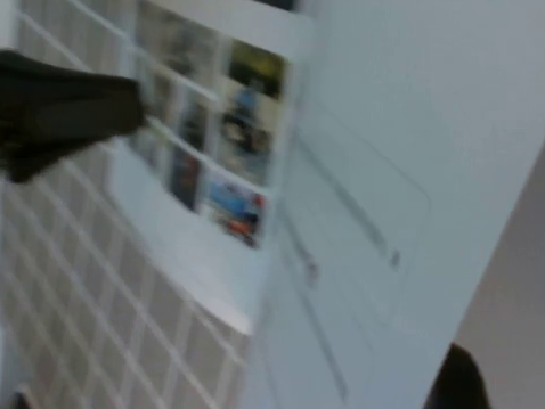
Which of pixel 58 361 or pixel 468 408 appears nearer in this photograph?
pixel 468 408

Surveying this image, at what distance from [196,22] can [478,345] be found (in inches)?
7.82

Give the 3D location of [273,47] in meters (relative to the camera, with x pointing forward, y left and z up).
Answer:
(0.292, 0.000, 0.066)

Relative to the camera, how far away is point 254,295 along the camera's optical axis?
0.313 m

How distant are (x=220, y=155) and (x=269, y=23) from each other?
0.068 metres

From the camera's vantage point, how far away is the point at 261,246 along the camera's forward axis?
307mm

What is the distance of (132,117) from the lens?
1.269 feet

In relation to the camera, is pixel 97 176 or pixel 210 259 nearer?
pixel 210 259

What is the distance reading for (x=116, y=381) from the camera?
0.464m

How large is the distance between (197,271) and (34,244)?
0.262 meters

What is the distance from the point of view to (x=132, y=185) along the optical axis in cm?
40.1

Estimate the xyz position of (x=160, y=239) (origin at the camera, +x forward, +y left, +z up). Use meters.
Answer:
(0.380, 0.061, -0.019)

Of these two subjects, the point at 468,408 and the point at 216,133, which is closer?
the point at 468,408

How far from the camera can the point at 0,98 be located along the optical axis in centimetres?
35.4

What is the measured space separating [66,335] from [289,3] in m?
0.340

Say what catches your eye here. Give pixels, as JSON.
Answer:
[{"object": "page", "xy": [398, 147]}]

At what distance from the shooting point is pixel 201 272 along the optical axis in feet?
1.139

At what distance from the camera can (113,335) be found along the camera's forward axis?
0.466 meters
